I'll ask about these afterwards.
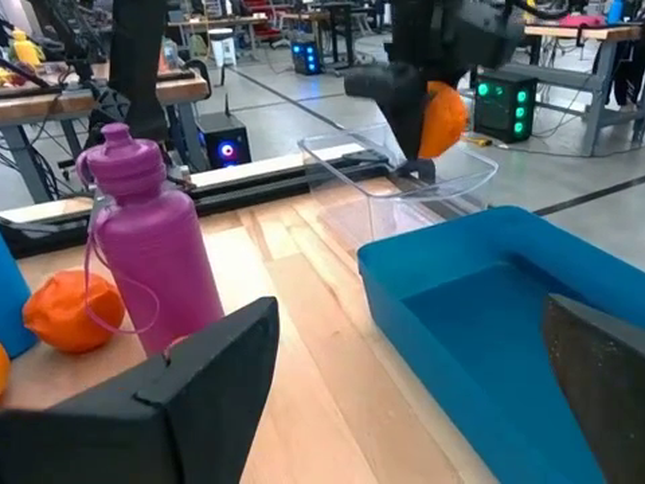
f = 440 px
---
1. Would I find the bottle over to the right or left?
left
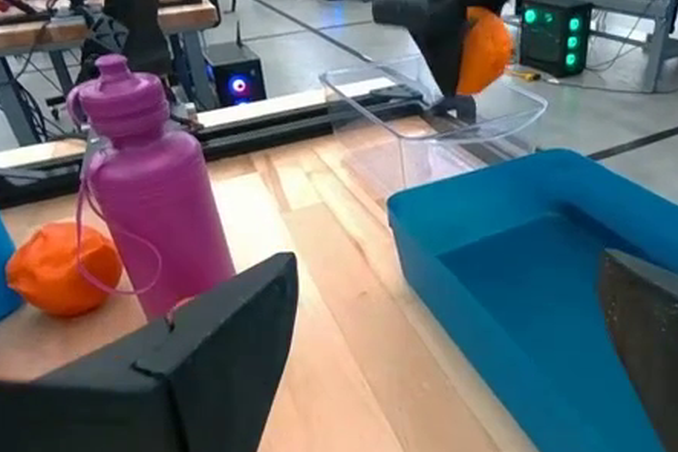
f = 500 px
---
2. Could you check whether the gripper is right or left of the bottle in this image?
right
